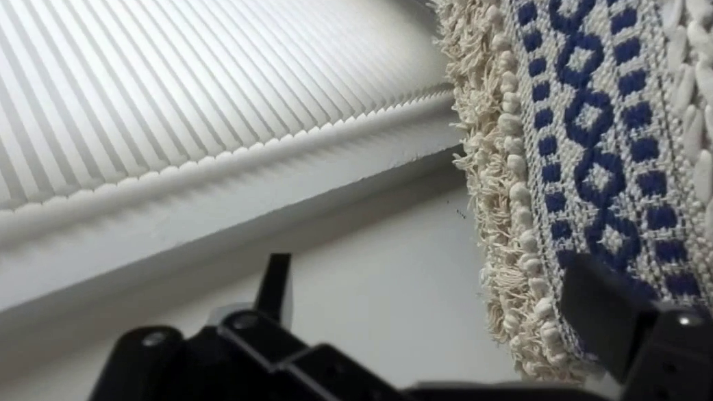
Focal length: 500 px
**Is the surface at column 396, row 52 more than 80 inches from where the picture was taken? (yes/no)**
No.

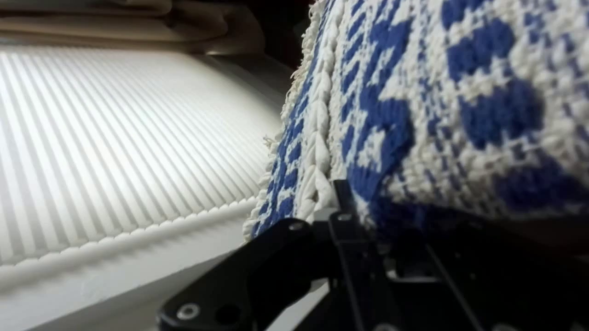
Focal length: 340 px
**Is the surface at column 78, row 128 more than 20 inches from where the picture was taken? (yes/no)**
Yes.

